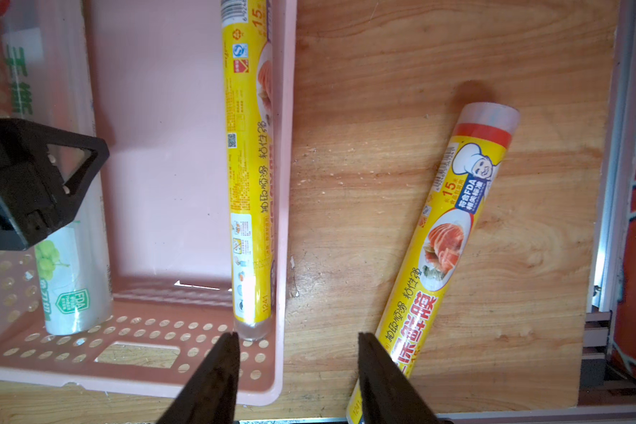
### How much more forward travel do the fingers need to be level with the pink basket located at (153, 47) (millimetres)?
195 mm in the pointing direction.

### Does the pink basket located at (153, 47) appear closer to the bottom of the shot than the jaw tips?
No.

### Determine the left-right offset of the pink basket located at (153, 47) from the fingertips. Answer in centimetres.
14.0 cm left, more or less.

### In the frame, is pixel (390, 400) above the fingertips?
No.

